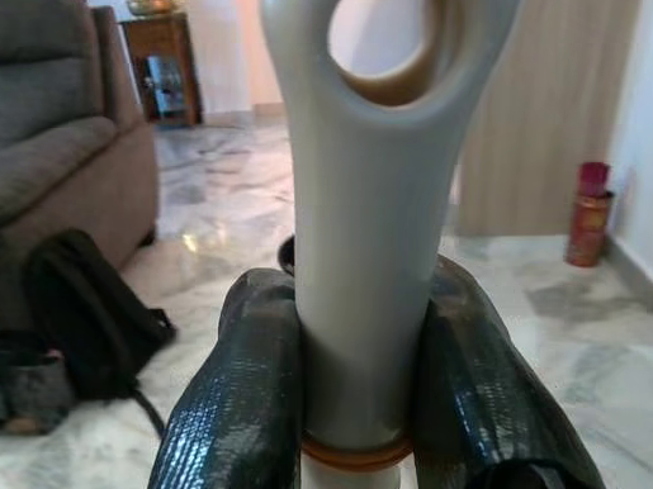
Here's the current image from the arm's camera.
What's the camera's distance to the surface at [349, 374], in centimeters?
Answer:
7.8 centimeters.
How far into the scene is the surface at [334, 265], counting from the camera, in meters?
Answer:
0.071 meters.
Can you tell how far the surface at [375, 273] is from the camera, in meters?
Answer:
0.069 meters.
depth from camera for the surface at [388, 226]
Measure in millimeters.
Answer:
65 millimeters.
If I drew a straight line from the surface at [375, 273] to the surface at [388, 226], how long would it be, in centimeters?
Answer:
0.7 centimeters.
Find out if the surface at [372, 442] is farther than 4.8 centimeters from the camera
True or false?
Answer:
True.
